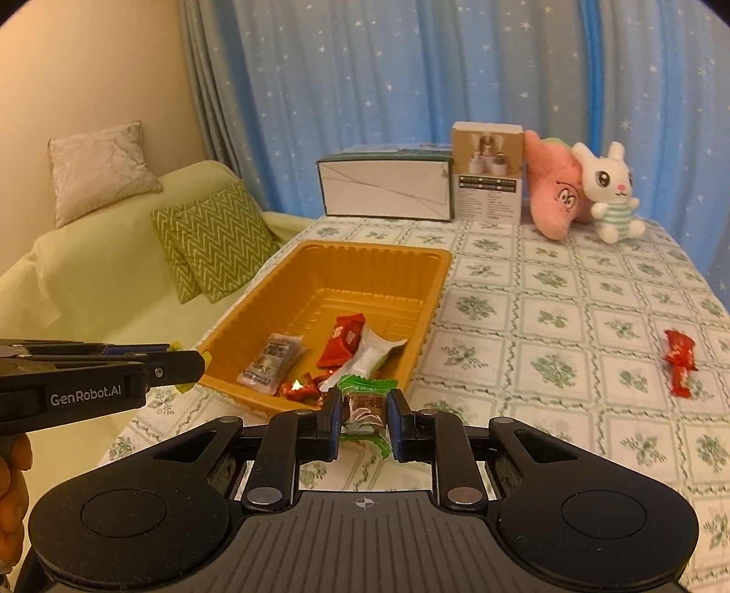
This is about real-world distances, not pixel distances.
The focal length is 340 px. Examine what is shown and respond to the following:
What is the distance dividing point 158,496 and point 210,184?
56.60 inches

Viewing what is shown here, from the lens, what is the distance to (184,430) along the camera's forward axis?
12.44 inches

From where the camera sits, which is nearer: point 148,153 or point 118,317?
point 118,317

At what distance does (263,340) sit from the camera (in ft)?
1.275

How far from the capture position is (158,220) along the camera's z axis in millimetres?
1082

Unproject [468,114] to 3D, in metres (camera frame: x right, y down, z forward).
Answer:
(0.281, -0.538, 0.766)

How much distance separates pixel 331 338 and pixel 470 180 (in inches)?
16.53

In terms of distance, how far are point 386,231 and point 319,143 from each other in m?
0.726

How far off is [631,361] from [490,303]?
199 mm

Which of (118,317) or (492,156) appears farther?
(118,317)

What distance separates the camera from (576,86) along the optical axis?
1.662 feet

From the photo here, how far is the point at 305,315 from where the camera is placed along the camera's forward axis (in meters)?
0.448

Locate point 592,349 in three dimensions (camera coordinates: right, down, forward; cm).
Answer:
(26.2, 3.8, 32.7)

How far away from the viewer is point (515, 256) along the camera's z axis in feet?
1.633

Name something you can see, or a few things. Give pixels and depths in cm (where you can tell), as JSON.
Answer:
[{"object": "red packet", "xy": [342, 342], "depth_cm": 35.1}, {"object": "red candy", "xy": [680, 361]}, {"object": "orange plastic tray", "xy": [438, 274], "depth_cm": 37.2}, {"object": "green-patterned cloth", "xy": [548, 319], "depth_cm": 37.8}, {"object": "grey packet", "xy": [272, 361], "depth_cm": 35.4}, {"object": "white wrapper", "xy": [374, 351], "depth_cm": 34.5}]

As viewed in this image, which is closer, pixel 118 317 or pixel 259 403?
pixel 259 403

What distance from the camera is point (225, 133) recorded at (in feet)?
4.222

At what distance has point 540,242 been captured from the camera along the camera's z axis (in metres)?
0.525
